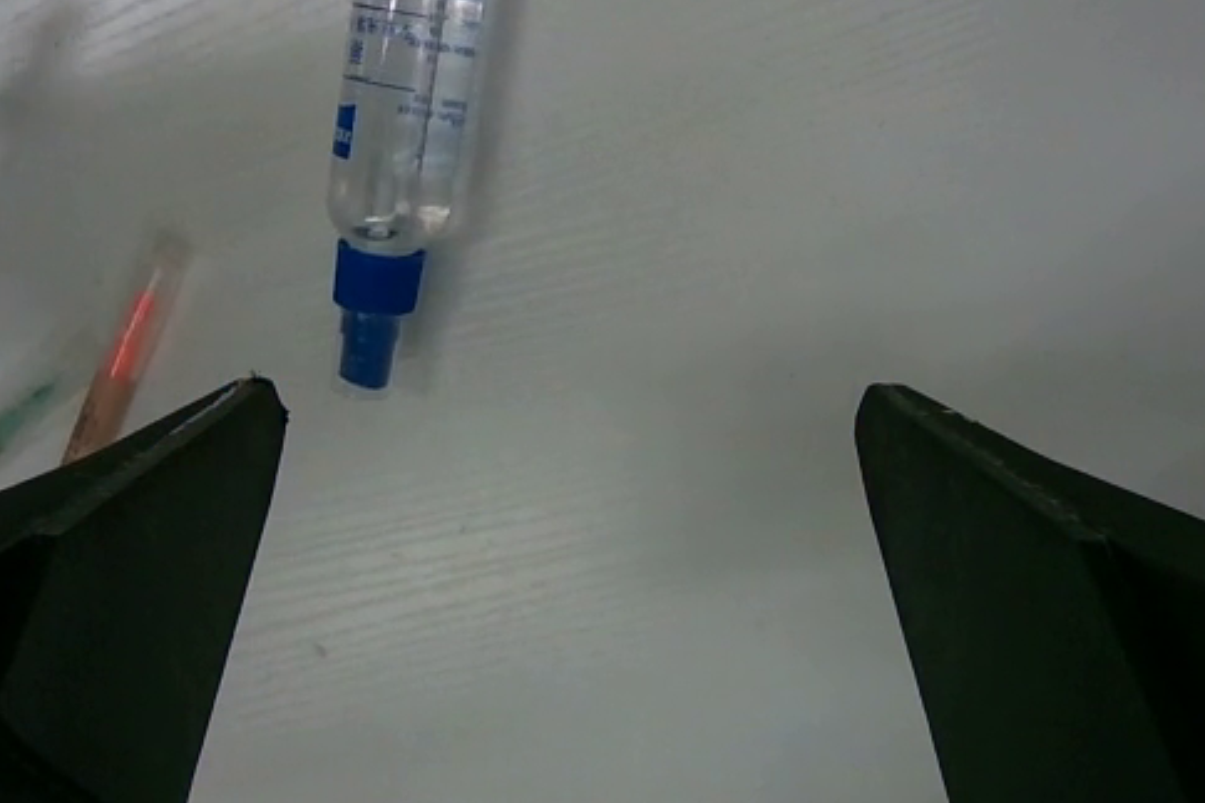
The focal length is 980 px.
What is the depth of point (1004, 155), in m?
0.24
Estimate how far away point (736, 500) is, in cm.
26.9
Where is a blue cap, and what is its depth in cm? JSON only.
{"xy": [376, 284], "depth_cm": 25.0}
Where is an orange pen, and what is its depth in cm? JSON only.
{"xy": [127, 359], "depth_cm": 28.8}
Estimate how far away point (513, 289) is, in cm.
26.8
